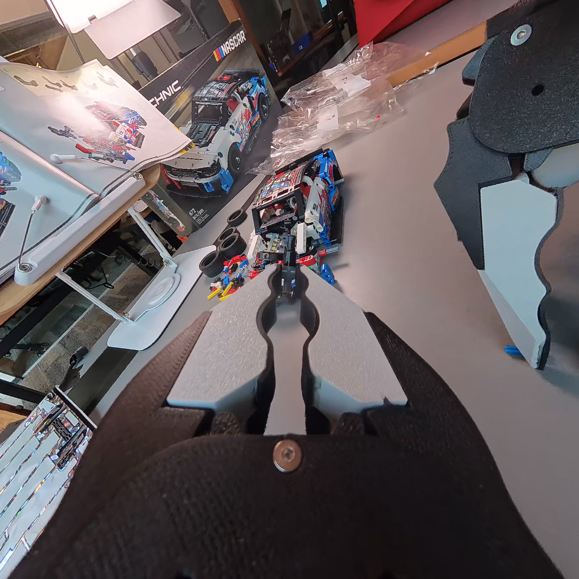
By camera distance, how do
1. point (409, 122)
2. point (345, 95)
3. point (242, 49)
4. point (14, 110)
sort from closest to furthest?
point (14, 110)
point (409, 122)
point (345, 95)
point (242, 49)

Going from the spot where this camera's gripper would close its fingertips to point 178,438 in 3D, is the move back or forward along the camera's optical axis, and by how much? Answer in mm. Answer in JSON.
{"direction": "back", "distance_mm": 96}

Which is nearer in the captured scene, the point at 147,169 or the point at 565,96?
the point at 565,96

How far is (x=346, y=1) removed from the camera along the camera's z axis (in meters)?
2.337

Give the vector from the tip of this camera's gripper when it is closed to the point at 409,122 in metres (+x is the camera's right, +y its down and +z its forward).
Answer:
(0.198, -0.260, 0.247)

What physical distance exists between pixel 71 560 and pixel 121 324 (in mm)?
503

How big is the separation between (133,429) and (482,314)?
0.200 metres

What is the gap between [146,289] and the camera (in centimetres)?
51.5

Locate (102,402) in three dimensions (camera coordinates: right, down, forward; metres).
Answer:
(-0.253, 0.153, 0.327)

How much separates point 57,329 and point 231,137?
3.923 meters

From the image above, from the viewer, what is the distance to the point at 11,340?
1.188 meters

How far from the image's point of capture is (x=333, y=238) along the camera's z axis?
0.965 ft

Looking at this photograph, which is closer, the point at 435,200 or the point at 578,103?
the point at 578,103

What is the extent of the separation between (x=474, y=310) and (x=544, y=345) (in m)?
0.050

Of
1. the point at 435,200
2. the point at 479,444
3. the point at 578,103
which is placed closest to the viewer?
the point at 479,444

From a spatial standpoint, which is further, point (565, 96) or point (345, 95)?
point (345, 95)

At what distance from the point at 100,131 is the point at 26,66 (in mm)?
118

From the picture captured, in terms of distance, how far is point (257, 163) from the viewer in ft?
2.104

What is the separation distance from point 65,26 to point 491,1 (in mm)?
815

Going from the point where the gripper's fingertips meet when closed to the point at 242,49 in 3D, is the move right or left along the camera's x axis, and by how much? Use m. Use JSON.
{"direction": "left", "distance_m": 0.106}

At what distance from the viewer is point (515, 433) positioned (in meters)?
0.123

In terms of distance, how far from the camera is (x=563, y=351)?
0.133 m

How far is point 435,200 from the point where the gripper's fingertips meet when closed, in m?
0.202

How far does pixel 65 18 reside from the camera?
412 millimetres

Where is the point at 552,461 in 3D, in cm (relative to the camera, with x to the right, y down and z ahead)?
(12.1, 7.9, 11.1)

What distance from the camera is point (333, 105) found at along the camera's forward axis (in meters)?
0.487

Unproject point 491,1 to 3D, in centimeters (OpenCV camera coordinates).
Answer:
(41.8, -59.7, 50.3)
